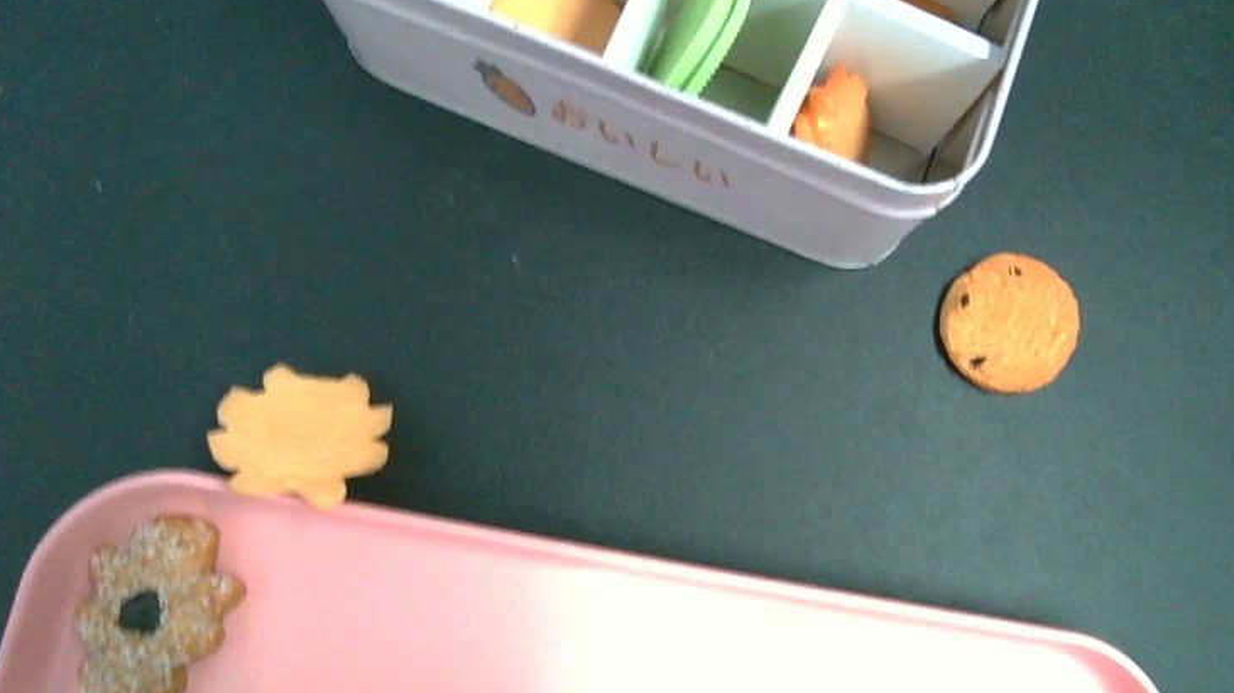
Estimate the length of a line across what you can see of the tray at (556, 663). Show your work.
Real size ≈ 27.4 cm
Opposite edges: (5, 630), (1064, 630)
Apparent size = 1064 - 5 = 1059 px
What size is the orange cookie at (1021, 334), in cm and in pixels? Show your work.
Real size ≈ 4.0 cm
Opposite edges: (962, 275), (1059, 372)
Apparent size = √((1059 - 962)² + (372 - 275)²) = 137 px
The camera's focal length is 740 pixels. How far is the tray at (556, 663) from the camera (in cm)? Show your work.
Depth = focal length × real size / apparent size = 740 × 27.4 / 1059 = 19.1 cm
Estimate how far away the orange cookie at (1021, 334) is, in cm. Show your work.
Depth = focal length × real size / apparent size = 740 × 4.0 / 137 = 21.6 cm
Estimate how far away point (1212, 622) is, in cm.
21.5
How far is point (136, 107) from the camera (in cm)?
20.8
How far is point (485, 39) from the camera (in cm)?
17.0
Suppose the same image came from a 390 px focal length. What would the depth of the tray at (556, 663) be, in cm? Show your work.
Depth = focal length × real size / apparent size = 390 × 27.4 / 1059 = 10.1 cm
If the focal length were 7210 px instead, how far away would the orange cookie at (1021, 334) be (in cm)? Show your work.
Depth = focal length × real size / apparent size = 7210 × 4.0 / 137 = 210.5 cm
